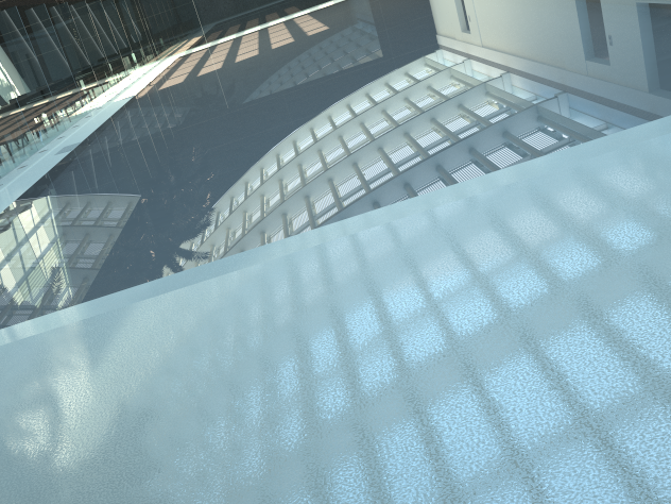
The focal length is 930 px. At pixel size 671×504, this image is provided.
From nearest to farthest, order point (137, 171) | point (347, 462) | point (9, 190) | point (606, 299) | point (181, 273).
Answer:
point (347, 462) → point (606, 299) → point (181, 273) → point (137, 171) → point (9, 190)

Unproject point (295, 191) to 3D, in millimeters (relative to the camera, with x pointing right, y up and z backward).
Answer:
(-325, 470, -7670)

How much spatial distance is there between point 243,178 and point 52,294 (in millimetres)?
2630

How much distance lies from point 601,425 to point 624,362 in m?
0.42

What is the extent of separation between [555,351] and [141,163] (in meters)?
9.58

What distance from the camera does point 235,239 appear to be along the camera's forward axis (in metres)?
6.75

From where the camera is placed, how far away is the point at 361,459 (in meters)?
3.05

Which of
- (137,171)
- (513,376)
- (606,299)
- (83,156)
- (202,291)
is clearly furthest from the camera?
(83,156)

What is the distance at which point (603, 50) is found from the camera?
9.46 meters

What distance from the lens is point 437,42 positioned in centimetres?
1468

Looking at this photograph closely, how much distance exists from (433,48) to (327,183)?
23.1ft

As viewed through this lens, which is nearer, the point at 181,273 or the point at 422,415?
the point at 422,415

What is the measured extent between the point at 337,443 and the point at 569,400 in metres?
0.80

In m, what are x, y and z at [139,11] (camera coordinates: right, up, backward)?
(-8.12, 9.76, -40.14)

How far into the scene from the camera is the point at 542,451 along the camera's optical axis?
2.78m

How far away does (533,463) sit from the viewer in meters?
2.73

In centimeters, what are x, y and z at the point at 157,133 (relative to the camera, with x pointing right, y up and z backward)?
(-281, 183, -1502)

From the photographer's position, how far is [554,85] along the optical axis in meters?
8.54

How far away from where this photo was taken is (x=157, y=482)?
3322mm

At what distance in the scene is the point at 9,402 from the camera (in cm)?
469

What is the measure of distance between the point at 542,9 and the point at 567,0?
38 centimetres

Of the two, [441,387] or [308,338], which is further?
[308,338]
